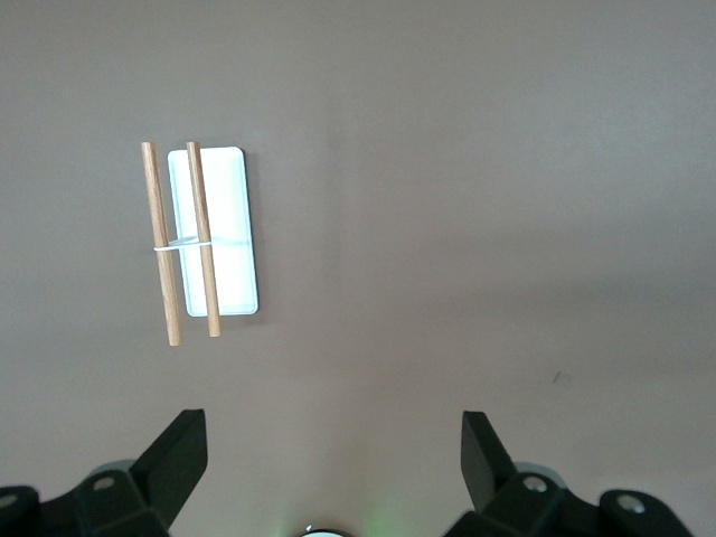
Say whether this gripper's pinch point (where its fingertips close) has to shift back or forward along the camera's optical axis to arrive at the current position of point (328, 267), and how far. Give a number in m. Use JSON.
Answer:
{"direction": "forward", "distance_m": 0.473}

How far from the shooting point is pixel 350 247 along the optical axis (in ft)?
2.071

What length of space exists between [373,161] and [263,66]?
0.649 feet

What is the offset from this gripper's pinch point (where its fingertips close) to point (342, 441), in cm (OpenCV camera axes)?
(-1.9, 20.4, 52.0)

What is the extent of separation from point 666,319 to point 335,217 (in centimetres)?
51.3

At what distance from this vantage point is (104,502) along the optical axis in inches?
3.81

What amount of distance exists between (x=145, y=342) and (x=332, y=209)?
0.354m

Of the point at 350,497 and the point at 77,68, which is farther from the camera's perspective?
the point at 350,497

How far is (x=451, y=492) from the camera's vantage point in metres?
0.695

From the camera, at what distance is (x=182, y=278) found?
640mm

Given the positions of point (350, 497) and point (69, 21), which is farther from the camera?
point (350, 497)

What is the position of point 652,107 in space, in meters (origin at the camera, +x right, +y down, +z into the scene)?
(0.399, -0.227, 0.589)

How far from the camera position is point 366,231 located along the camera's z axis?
2.056 feet

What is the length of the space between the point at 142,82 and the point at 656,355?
0.846 metres

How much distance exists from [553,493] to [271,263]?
569mm

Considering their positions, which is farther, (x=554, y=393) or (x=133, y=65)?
(x=554, y=393)

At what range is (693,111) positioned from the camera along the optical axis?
1.931 feet

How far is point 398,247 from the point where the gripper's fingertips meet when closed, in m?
0.480

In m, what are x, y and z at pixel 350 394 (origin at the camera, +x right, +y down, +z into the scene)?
(-0.017, 0.187, 0.671)

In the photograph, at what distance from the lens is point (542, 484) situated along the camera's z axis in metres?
0.103

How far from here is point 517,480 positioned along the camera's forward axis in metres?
0.108

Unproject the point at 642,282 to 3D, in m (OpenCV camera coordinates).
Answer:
(0.412, 0.013, 0.630)

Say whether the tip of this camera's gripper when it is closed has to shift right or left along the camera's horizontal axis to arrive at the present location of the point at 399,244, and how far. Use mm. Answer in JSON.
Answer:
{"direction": "right", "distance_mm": 66}

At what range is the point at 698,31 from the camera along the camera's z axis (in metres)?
0.572

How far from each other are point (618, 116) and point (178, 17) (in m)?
0.616
